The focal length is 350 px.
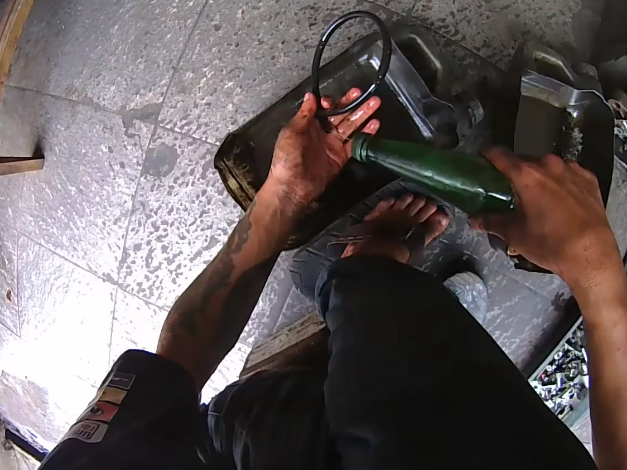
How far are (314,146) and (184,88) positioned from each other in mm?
253

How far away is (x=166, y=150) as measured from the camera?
1.622 ft

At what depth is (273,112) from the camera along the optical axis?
45.9 centimetres

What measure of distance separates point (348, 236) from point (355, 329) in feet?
0.644

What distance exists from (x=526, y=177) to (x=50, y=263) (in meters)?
0.767

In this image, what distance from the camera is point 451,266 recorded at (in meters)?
0.521

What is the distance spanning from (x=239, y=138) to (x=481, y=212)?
1.117 feet

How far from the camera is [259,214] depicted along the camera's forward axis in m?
0.358

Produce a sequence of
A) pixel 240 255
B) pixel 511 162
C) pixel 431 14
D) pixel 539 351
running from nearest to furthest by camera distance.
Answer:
pixel 511 162 < pixel 240 255 < pixel 431 14 < pixel 539 351

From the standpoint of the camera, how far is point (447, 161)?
0.275 meters

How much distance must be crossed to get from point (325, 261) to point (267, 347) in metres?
0.165

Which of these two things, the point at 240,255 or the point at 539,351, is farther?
the point at 539,351

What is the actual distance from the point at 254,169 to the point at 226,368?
0.358 meters

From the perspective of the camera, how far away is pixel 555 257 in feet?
0.634

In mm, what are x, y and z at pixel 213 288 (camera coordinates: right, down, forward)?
(-102, 53, 338)

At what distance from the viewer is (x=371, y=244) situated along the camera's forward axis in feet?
1.444

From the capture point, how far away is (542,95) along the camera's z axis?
1.377 feet

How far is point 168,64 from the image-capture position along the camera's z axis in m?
0.459

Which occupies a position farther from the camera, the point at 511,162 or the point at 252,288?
the point at 252,288

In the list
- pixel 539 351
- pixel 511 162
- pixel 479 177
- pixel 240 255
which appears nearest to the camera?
pixel 511 162

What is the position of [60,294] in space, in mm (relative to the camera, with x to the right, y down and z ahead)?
(-523, 112, 563)

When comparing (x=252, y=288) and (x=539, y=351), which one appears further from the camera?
(x=539, y=351)

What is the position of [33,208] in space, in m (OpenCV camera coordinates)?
(-0.561, -0.067, 0.521)
